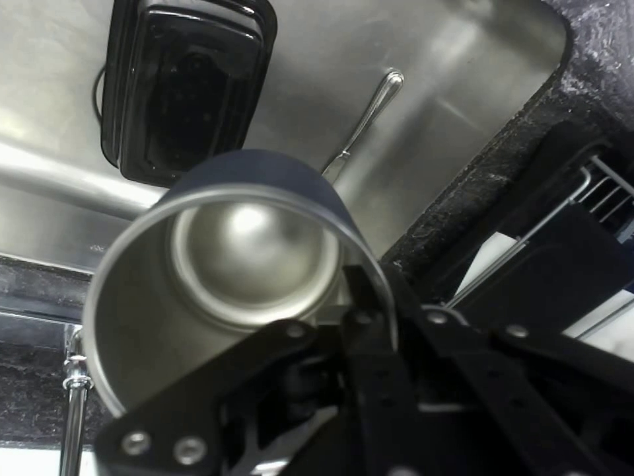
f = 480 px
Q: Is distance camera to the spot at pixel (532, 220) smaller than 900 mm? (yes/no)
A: Yes.
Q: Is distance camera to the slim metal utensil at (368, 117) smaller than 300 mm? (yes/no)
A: No.
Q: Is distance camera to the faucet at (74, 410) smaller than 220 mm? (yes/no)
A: No.
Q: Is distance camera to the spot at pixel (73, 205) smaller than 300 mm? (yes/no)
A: No.
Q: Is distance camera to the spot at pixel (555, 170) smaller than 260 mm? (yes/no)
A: No.
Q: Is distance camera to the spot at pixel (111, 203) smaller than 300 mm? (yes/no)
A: No.
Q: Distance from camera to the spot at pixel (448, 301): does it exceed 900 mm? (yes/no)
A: No.
